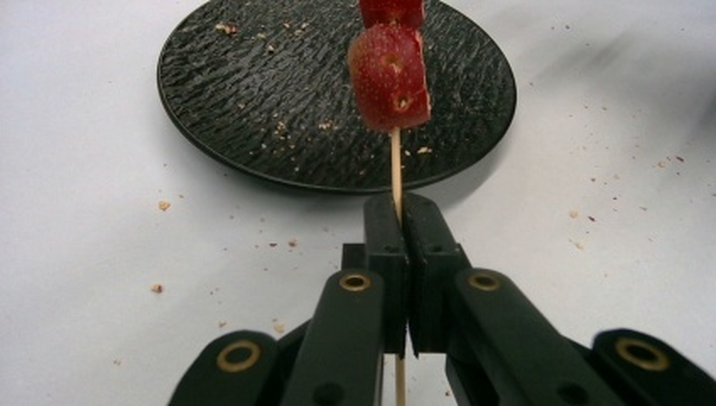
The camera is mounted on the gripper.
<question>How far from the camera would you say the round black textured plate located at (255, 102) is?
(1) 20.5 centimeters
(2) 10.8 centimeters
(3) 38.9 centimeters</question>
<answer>(1)</answer>
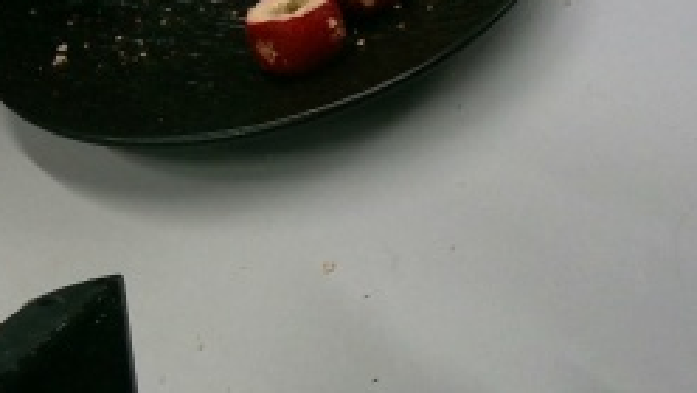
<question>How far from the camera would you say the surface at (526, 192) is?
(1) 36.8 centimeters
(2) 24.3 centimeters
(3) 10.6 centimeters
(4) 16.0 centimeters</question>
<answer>(4)</answer>
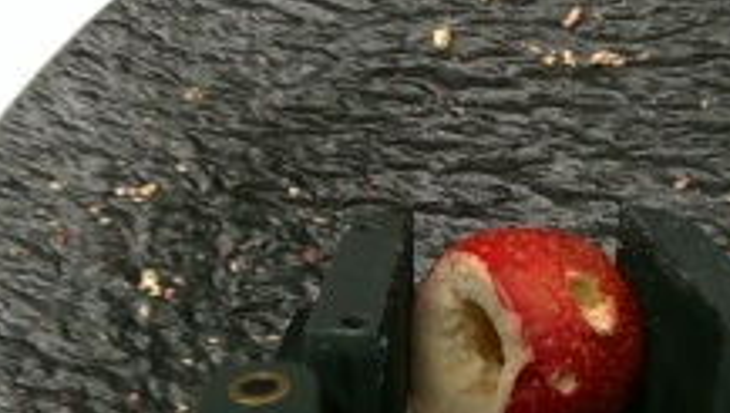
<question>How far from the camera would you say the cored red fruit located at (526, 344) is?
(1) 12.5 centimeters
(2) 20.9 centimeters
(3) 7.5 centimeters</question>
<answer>(3)</answer>
